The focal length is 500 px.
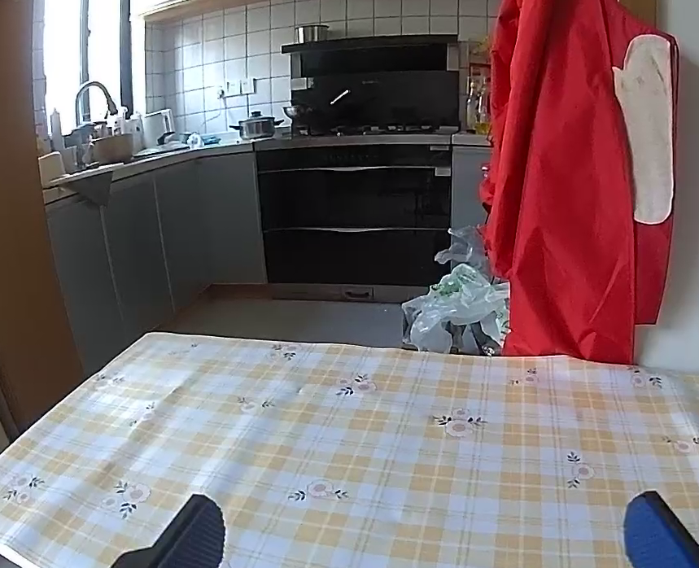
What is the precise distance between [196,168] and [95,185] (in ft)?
2.480

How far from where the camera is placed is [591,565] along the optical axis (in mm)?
399

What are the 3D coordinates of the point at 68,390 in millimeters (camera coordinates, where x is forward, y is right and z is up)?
(1457, -947, -309)

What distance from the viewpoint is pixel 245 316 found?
7.668ft

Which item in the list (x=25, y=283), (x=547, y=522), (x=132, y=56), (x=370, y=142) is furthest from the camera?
(x=132, y=56)

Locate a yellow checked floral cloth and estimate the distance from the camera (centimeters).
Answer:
[425,474], 56.5 centimeters

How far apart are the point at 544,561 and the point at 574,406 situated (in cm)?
30.4

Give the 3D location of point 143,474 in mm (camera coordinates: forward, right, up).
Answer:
(596, -284, -240)

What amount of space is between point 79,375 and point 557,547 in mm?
1565

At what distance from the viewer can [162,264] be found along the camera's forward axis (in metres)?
2.164

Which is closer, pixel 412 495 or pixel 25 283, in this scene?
pixel 412 495

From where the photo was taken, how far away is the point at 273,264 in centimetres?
250.1

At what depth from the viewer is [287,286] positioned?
8.284ft

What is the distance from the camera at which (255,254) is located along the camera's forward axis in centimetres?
248.8

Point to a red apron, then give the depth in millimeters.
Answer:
(572, 165), 680 millimeters

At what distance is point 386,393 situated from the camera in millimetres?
748

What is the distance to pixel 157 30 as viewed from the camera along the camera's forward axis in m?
2.732

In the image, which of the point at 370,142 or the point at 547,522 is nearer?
the point at 547,522

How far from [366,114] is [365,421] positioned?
215.5 centimetres
